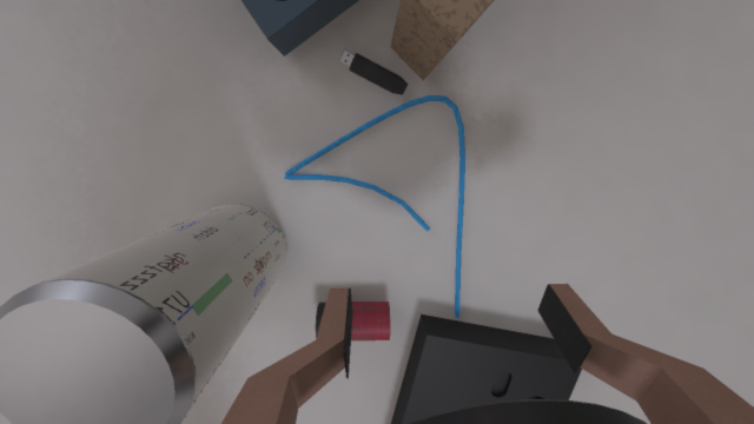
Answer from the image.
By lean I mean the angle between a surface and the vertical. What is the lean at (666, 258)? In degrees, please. 90
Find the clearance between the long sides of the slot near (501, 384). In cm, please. 1.1
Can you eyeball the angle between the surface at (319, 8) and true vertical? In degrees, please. 1
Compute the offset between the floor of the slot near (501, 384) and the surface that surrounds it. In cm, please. 0.4
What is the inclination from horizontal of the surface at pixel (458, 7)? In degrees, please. 0
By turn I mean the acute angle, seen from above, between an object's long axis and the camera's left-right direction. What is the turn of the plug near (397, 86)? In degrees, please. 26
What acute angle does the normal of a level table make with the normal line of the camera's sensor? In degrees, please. 13
